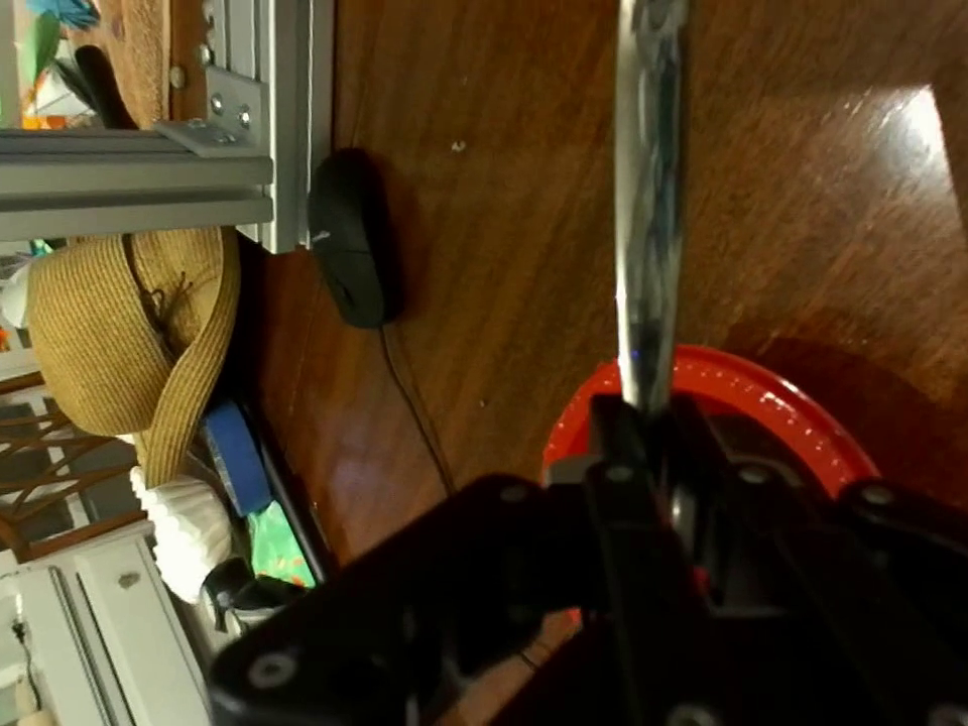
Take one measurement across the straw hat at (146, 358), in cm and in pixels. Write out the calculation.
Real span ≈ 14.4 cm
Endpoints: (40, 364), (224, 355)
Apparent span = √((224 − 40)² + (364 − 355)²) = 184 px
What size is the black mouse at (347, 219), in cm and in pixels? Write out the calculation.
Real span ≈ 10.4 cm
Endpoints: (336, 151), (366, 328)
Apparent span = √((366 − 336)² + (328 − 151)²) = 180 px
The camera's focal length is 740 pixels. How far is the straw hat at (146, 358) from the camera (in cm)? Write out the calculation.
Depth = focal length × real span ÷ apparent span = 740 × 14.4 ÷ 184 = 57.9 cm
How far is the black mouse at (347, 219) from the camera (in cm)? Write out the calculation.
Depth = focal length × real span ÷ apparent span = 740 × 10.4 ÷ 180 = 42.8 cm
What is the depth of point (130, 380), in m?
0.58
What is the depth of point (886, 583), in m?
0.09
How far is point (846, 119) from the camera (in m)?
0.23
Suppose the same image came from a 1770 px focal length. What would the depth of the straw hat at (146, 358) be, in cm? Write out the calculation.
Depth = focal length × real span ÷ apparent span = 1770 × 14.4 ÷ 184 = 138.5 cm
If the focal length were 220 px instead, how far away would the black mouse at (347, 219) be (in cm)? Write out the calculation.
Depth = focal length × real span ÷ apparent span = 220 × 10.4 ÷ 180 = 12.7 cm
